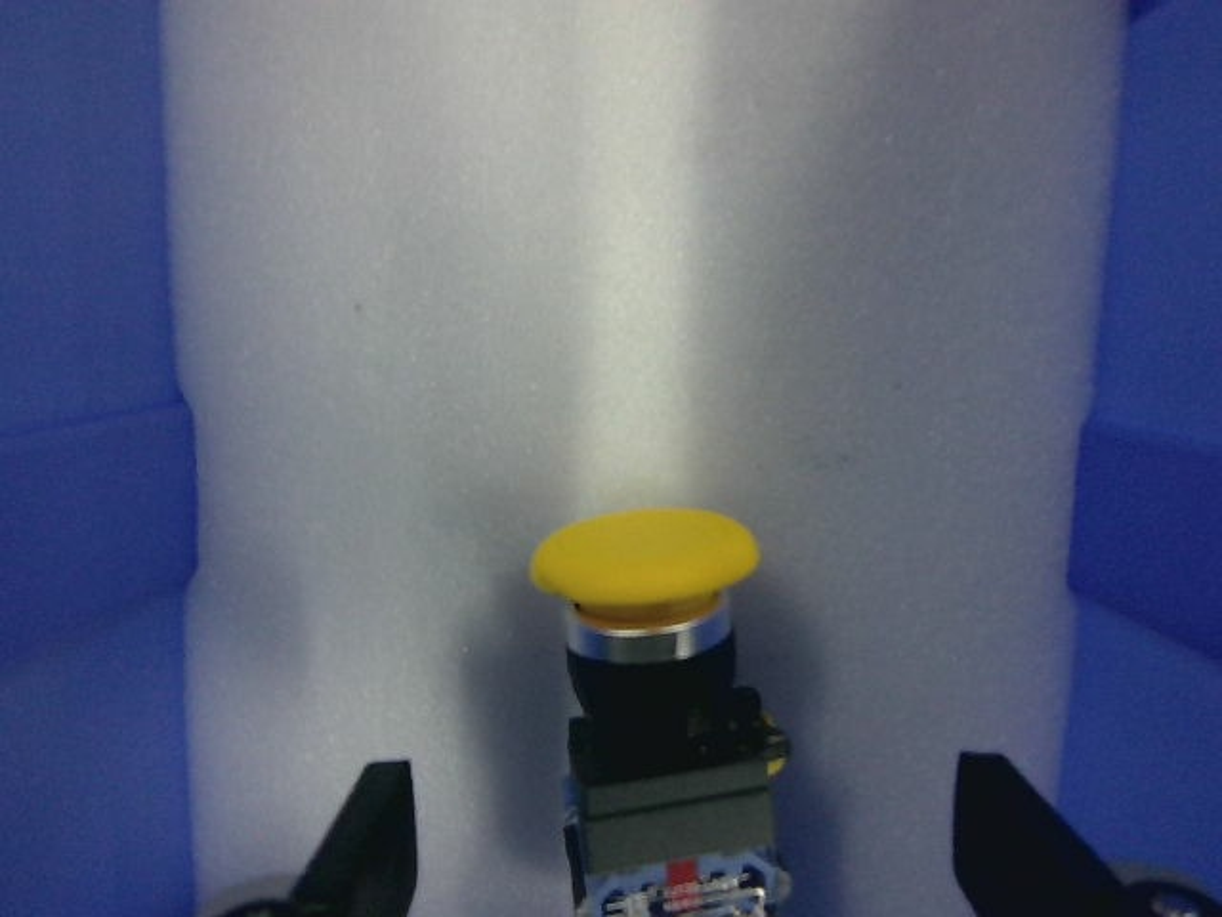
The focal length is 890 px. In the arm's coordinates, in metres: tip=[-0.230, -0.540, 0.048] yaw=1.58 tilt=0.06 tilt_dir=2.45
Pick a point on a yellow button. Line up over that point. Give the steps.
Yellow button: at (652, 633)
Spot straight below the gripper: (680, 780)
Offset right in the picture: about -0.006 m
Offset up in the picture: about 0.032 m
Picture right, in the arm's axes = (cos(yaw), sin(yaw)) = (cos(1.58), sin(1.58)) = (-0.009, 1.000)
Picture up, in the arm's axes = (-sin(yaw), cos(yaw)) = (-1.000, -0.009)
Move = offset right * picture right + offset up * picture up = -0.006 * (-0.009, 1.000) + 0.032 * (-1.000, -0.009) = (-0.032, -0.006) m
New position = tip + move = (-0.230, -0.540) + (-0.032, -0.006) = (-0.262, -0.546) m
Distance to move = sqrt((-0.032)^2 + (-0.006)^2) = 0.033 m
Lined up to begin with (within 0.02 m)? 0.033 >= 0.02, so no
